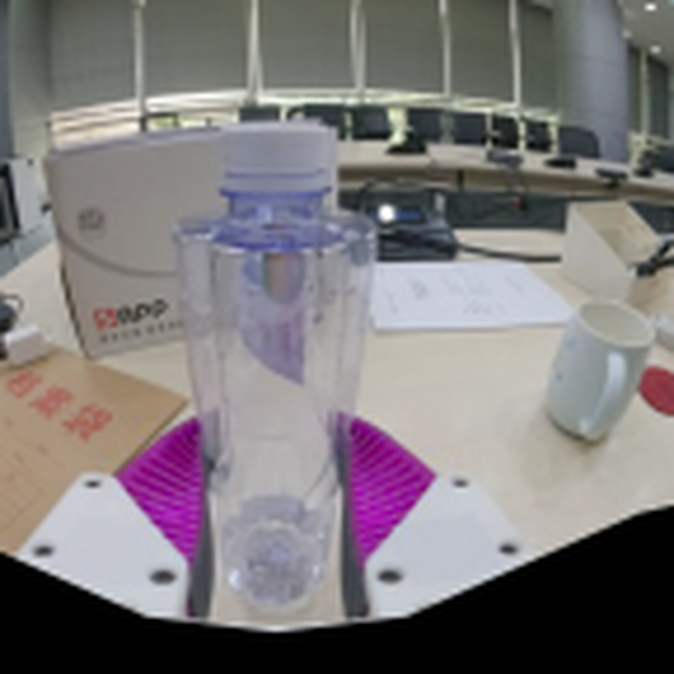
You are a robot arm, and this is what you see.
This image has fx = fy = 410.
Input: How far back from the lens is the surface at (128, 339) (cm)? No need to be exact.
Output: 40 cm.
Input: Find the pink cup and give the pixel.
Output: I can't spot any pink cup.
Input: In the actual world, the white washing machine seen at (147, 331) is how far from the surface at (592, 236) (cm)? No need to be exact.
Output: I can't answer that: there isn't a white washing machine in the photo.
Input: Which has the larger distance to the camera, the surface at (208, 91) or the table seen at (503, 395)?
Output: The surface at (208, 91).
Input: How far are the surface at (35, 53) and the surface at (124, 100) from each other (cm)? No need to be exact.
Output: 137 cm.
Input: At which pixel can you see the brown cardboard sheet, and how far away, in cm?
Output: (11, 442), 26 cm
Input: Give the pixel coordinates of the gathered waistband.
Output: I can't find the gathered waistband in this picture.
